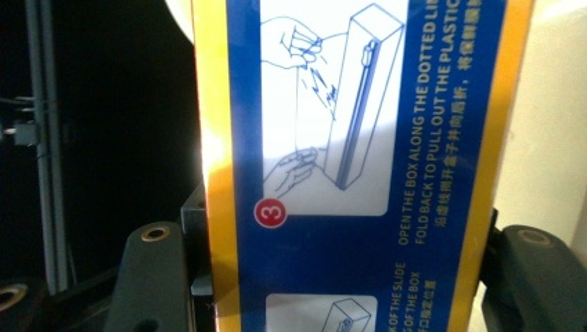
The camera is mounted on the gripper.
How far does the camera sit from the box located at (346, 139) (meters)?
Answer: 0.063
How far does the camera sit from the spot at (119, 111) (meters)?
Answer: 0.774
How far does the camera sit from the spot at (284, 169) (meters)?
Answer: 0.065
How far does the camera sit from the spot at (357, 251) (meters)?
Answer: 0.070
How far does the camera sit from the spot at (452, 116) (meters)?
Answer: 0.060
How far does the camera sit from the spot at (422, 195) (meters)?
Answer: 0.065
